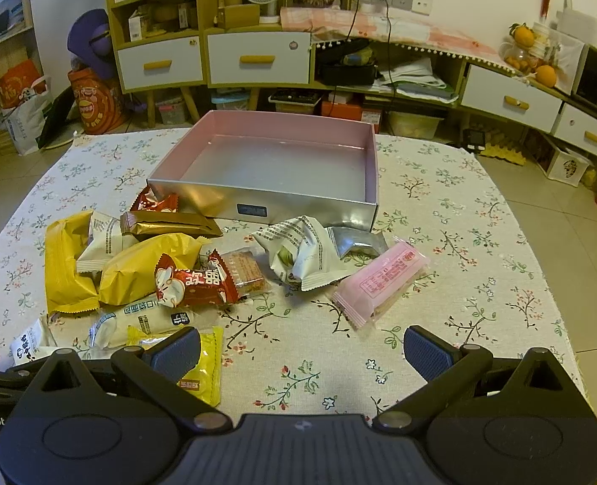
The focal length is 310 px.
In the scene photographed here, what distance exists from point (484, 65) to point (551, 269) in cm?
72.5

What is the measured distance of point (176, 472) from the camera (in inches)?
1.49

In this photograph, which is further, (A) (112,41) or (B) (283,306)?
(A) (112,41)

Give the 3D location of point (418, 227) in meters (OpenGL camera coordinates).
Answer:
(0.136, 0.018, -0.338)

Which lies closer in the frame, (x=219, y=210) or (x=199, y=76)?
(x=219, y=210)

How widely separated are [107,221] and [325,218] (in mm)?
226

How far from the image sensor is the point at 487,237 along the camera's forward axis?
331 millimetres

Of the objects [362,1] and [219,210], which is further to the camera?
[362,1]

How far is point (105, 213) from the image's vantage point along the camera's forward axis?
35.3 centimetres

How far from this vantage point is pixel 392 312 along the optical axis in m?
0.260

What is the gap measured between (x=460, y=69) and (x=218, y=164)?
96.2 cm

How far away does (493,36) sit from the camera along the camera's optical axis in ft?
3.087

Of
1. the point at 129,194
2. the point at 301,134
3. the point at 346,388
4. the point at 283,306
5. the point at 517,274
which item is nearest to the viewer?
the point at 346,388

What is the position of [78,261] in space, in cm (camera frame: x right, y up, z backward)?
(-20.2, -1.5, -23.6)

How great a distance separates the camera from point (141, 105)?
1.135 m

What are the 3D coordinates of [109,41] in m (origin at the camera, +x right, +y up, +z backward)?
(-0.753, 0.817, -0.892)

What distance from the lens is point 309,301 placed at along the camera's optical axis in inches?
10.51

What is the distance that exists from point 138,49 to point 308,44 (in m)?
0.639

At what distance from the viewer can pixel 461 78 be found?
898 mm

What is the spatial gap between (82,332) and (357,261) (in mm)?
276

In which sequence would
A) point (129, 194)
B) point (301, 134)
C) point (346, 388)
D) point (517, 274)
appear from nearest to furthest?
point (346, 388) < point (517, 274) < point (129, 194) < point (301, 134)

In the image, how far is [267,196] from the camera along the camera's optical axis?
0.997 ft

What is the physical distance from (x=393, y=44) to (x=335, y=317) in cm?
100.7
